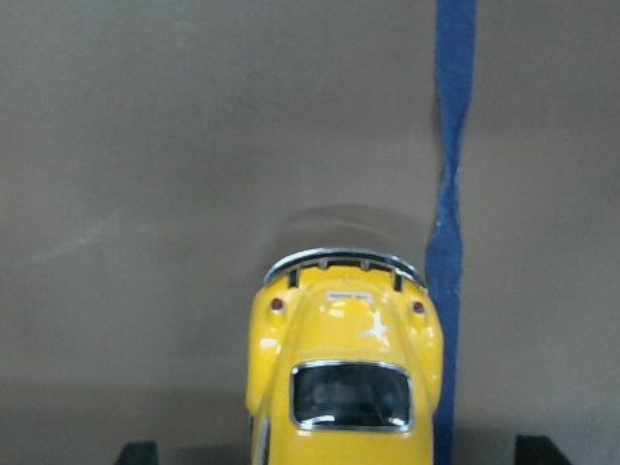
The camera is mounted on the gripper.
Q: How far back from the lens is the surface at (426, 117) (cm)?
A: 15.9 centimeters
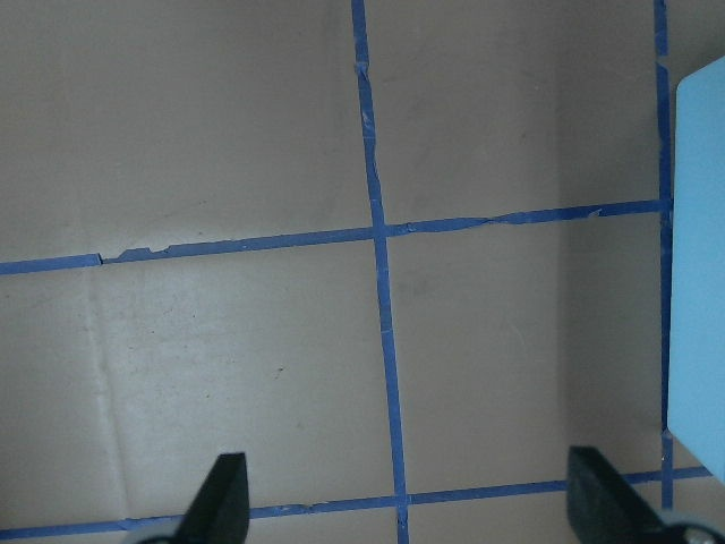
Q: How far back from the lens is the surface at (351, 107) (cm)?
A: 41.8 centimeters
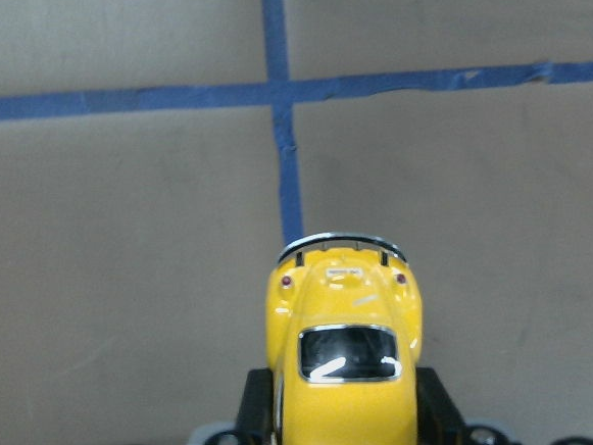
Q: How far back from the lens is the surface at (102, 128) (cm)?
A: 21.0 centimeters
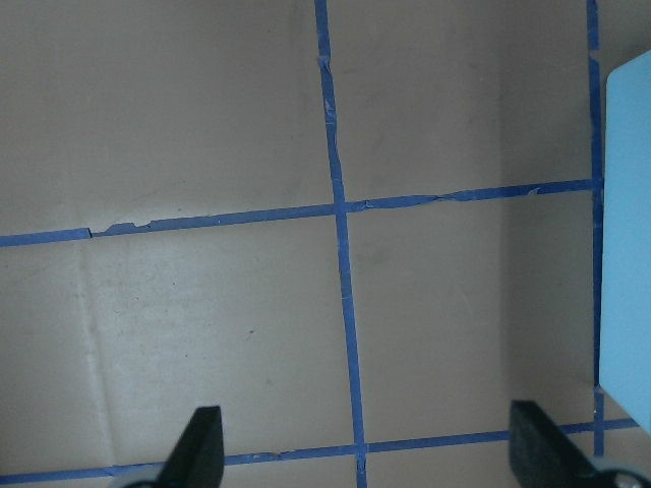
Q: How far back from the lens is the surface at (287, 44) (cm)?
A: 41.1 centimeters
